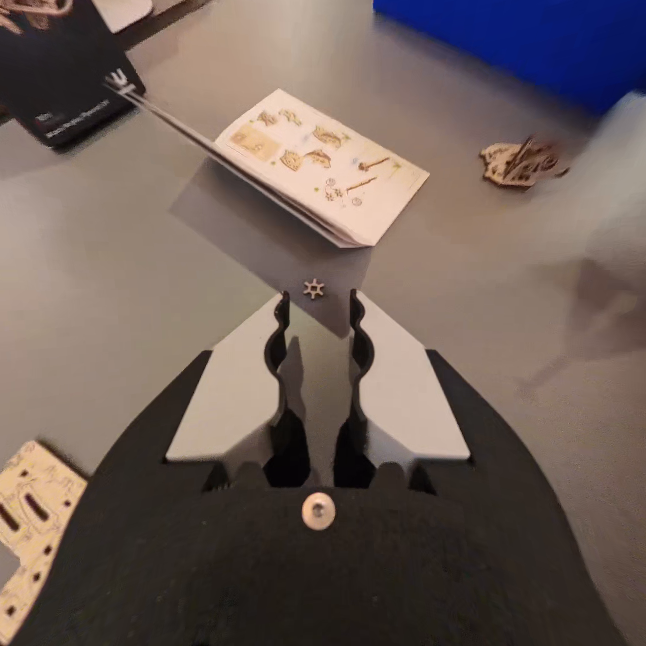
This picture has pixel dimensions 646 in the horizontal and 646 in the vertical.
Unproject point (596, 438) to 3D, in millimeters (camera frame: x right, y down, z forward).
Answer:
(172, 73, 170)

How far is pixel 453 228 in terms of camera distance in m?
0.22

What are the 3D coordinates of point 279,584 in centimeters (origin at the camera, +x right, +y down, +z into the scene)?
(-0.7, 4.0, 4.1)

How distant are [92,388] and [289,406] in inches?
4.78

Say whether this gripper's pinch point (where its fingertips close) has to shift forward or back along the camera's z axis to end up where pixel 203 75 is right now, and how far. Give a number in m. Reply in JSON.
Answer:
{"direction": "forward", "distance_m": 0.104}

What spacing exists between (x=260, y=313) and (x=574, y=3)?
0.35 metres

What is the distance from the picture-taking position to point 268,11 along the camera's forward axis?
0.959 ft

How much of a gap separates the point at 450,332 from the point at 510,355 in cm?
4.3

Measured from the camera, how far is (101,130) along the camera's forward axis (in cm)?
23.0

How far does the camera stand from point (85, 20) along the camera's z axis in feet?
0.64

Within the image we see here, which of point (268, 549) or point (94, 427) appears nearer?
point (268, 549)

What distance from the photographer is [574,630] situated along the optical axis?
0.04 meters

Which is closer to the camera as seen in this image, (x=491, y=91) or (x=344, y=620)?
(x=344, y=620)

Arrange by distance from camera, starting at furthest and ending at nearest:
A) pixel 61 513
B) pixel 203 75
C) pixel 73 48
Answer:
pixel 203 75 → pixel 73 48 → pixel 61 513

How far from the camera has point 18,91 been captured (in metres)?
0.19

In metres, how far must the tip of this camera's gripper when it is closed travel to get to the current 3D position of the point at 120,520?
0.12

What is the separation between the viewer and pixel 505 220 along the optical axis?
220mm

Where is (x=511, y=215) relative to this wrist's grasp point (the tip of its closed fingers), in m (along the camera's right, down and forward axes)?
(0.155, -0.074, 0.070)

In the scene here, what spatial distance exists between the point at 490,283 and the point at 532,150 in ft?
0.37

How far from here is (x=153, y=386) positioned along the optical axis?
0.554 ft

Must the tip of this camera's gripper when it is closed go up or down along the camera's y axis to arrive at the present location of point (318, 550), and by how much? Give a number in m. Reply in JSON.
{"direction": "down", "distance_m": 0.052}

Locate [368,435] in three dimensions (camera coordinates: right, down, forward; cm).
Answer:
(1.2, 2.9, 7.1)

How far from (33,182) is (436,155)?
32.9cm

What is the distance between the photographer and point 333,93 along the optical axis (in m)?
0.26

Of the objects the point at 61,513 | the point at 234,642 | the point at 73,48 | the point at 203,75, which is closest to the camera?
the point at 234,642

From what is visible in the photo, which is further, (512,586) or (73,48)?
(73,48)

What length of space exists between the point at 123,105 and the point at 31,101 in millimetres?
59
